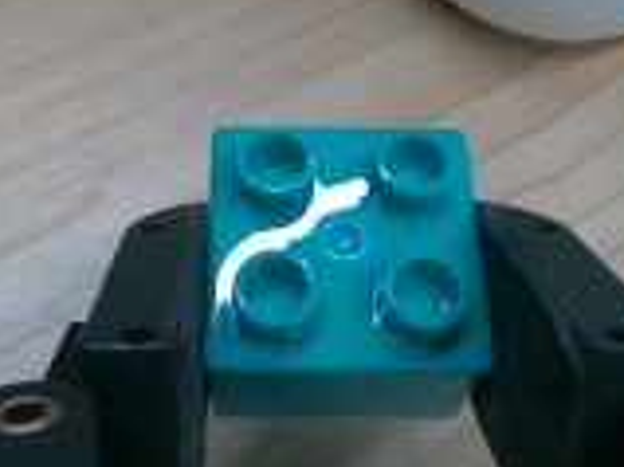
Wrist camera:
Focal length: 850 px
Operator: Tell me which of the spot at pixel (41, 139) and the teal four-stud brick @ (347, 272) sits nearer to the lens. Reply in plain English.
Robot: The closer one is the teal four-stud brick @ (347, 272).
Operator: Tell me how far into the scene the spot at pixel (229, 198) sits, measured from the camera. Reply in plain English.
Robot: The camera is 9.9 cm from the spot at pixel (229, 198).
Operator: Of the spot at pixel (225, 280) and the spot at pixel (96, 288), which sits deeper in the scene? Reply in plain English.
Robot: That's the spot at pixel (96, 288).
Operator: Depth of the spot at pixel (567, 21) from the viewer? Reply in plain English.
Robot: It's roughly 15.4 cm from the lens.
Operator: Could you estimate how far the spot at pixel (437, 194) is from the camera? Reply in plain English.
Robot: Around 9.8 cm.
Operator: From the camera's point of view, is the spot at pixel (582, 374) more than 4 cm away? (yes/no)
Robot: Yes.
Operator: Distance, the spot at pixel (567, 21) to the teal four-stud brick @ (347, 272)? Reply in plain English.
Robot: Approximately 8.3 cm.
Operator: How far is the spot at pixel (229, 198) to the spot at pixel (225, 280)? Reply in plain English.
Robot: Straight line: 1.0 cm.
